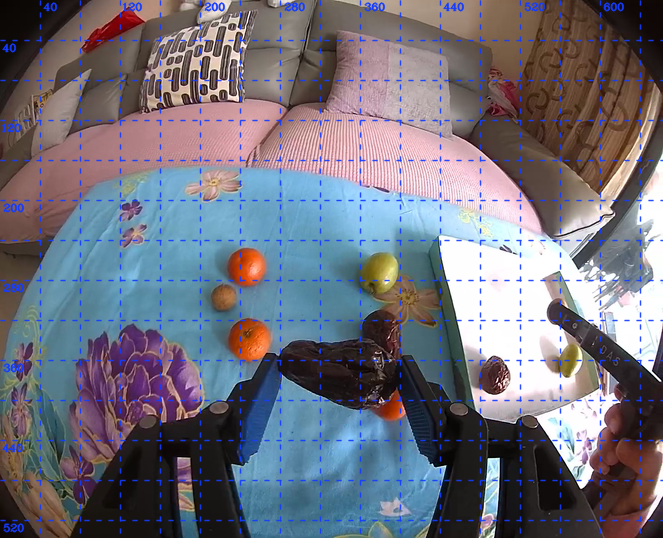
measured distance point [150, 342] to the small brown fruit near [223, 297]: 8.7 cm.
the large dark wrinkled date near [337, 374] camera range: 10.2 cm.
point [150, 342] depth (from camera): 18.9 cm.
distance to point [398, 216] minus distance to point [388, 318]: 12.9 cm.
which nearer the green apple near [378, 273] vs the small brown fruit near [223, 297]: The small brown fruit.
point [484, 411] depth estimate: 20.9 cm.
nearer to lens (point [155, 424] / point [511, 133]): Point [155, 424].
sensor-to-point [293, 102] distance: 73.1 cm.
